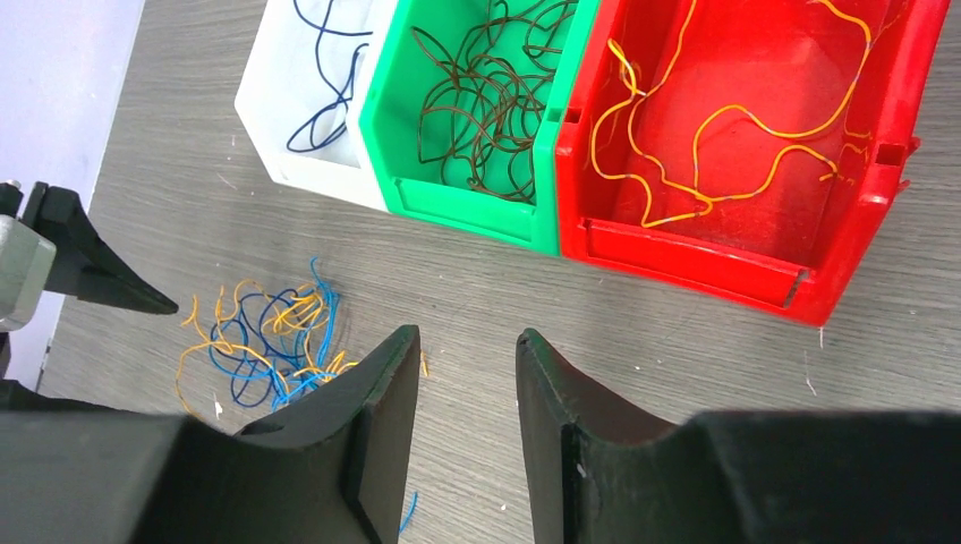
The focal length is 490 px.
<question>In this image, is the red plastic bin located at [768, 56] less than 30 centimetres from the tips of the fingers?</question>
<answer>Yes</answer>
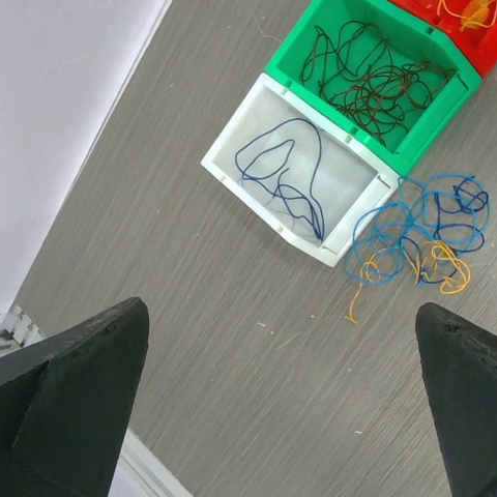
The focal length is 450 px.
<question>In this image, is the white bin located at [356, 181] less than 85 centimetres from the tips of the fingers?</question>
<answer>Yes</answer>
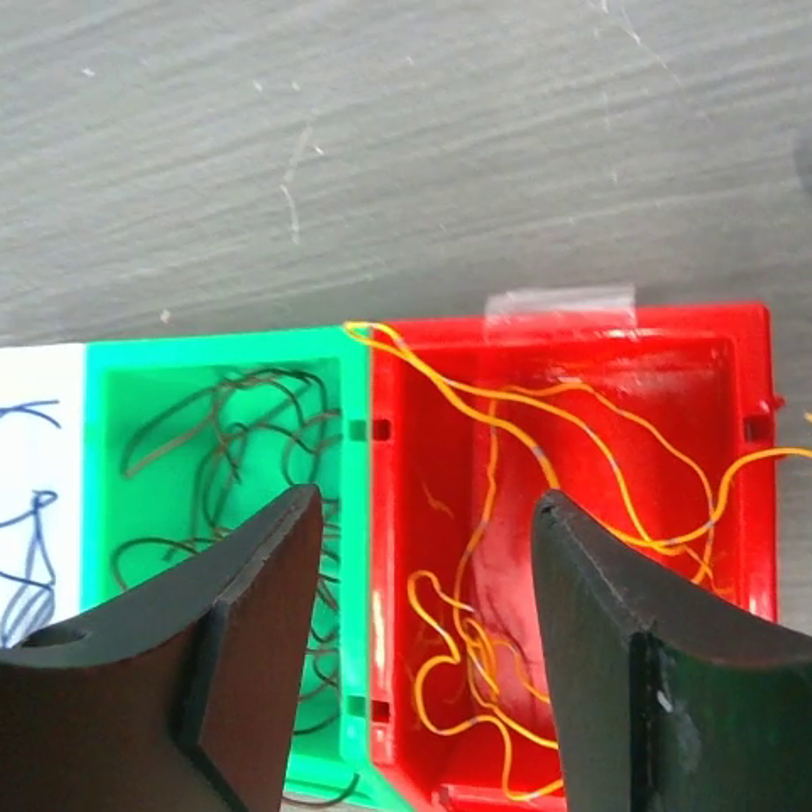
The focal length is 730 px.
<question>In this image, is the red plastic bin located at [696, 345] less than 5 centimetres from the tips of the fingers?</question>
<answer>No</answer>
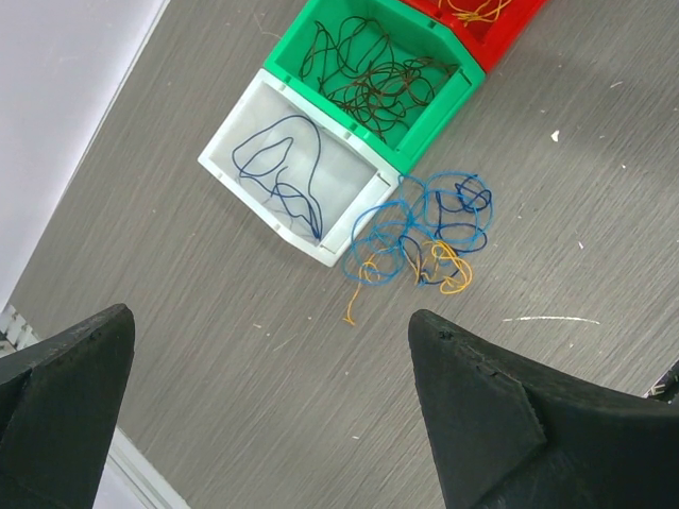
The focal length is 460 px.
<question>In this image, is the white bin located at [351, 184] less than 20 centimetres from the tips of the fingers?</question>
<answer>No</answer>
